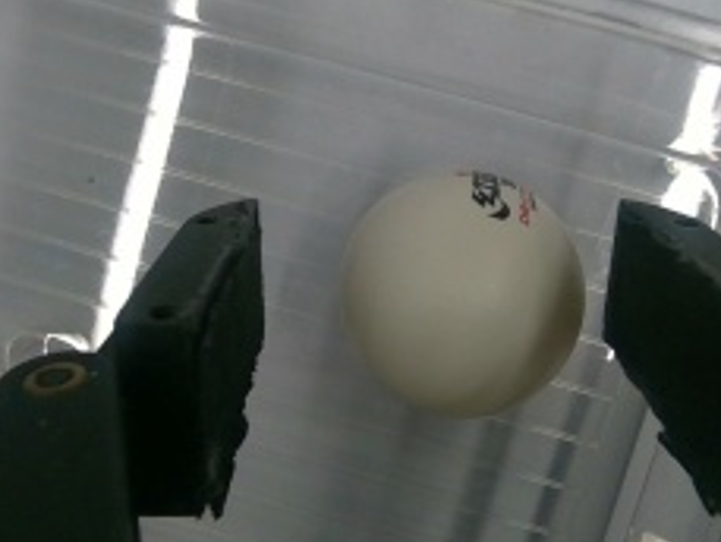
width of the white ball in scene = 34 mm
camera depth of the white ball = 92 mm
